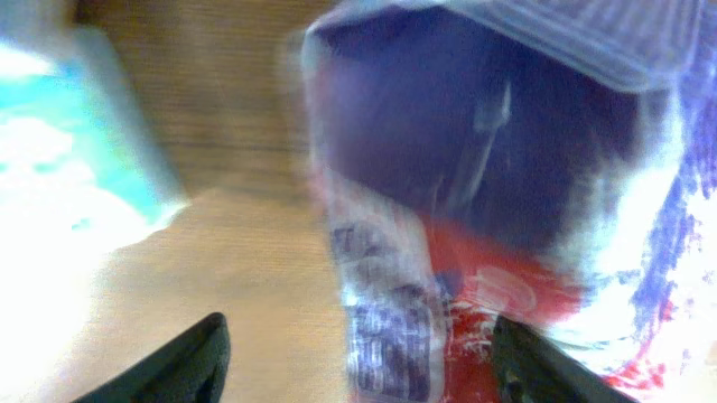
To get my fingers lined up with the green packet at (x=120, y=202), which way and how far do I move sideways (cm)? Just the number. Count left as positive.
9.3
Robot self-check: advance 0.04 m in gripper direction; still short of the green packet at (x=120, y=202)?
Yes.
